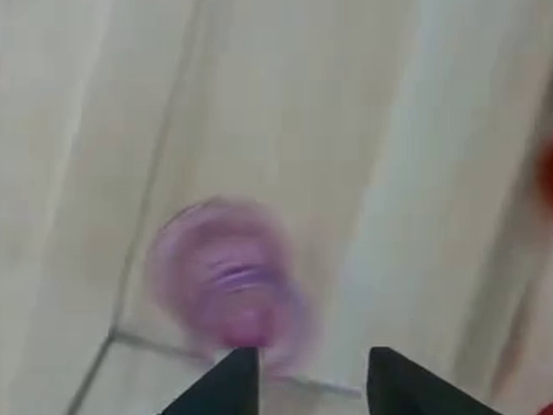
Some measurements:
camera-to-ribbed pink vase located at [222, 282] distance (millimeters) = 295
gripper lateral delta to the ribbed pink vase located at [222, 282] (millimeters; positive means left) = +38
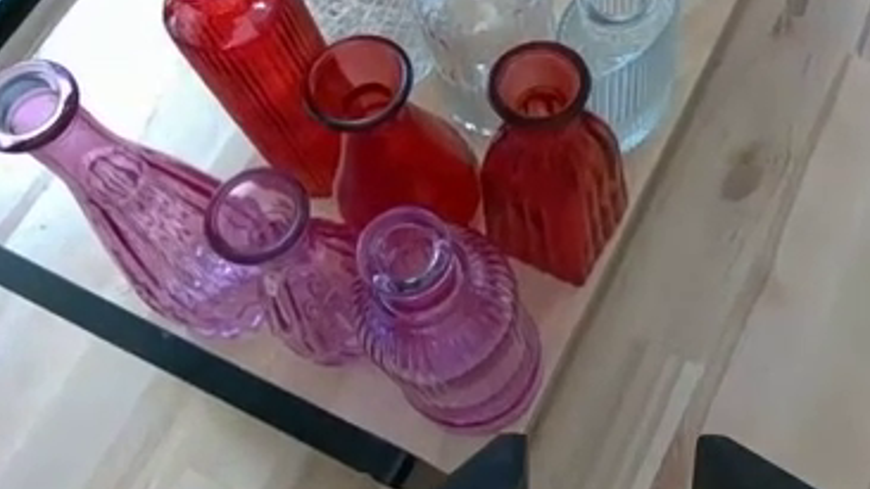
camera-to-ribbed pink vase located at [448, 328] distance (millimeters) = 258
gripper lateral delta to the smaller pink vase located at [265, 233] (millimeters; positive means left) = +108
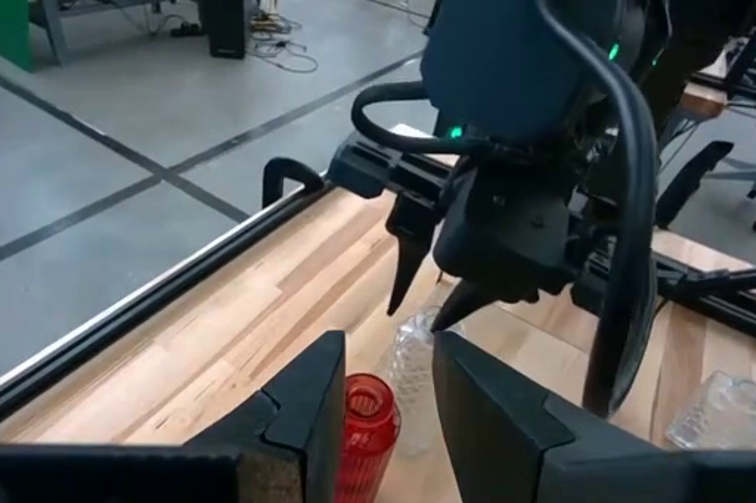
camera-to-ribbed red vase located at [372, 418] distance (millimeters) = 274
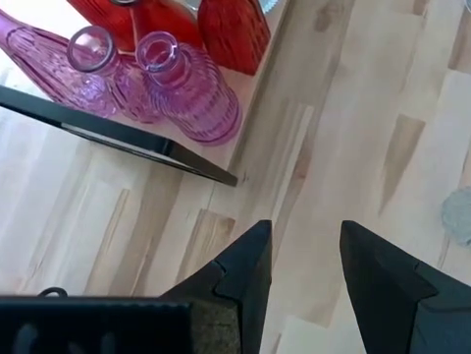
camera-to-ribbed pink vase located at [193, 97] distance (millimeters) = 243
